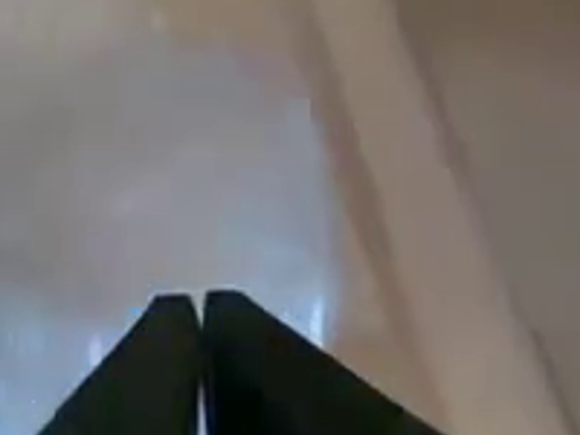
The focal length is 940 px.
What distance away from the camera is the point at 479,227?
0.896ft

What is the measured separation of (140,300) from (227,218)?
32mm

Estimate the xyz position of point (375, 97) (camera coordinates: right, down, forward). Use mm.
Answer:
(23, -34, 271)

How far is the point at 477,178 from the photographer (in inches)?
10.82

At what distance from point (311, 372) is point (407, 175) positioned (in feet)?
0.620

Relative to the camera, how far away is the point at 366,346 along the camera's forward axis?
255 millimetres

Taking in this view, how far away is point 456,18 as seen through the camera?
0.883ft

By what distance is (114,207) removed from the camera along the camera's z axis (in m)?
0.240

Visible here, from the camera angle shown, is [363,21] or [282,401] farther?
[363,21]

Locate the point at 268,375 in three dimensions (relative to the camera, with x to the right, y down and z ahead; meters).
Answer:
(-0.002, 0.014, 0.083)

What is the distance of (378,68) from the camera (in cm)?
27.3

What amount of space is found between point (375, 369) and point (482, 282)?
4.1cm

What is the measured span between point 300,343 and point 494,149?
18.4cm

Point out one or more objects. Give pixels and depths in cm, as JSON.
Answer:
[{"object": "bubble wrap", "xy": [65, 181], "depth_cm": 23.7}]

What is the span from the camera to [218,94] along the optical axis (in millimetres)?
256

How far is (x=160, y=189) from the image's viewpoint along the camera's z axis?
0.245 meters
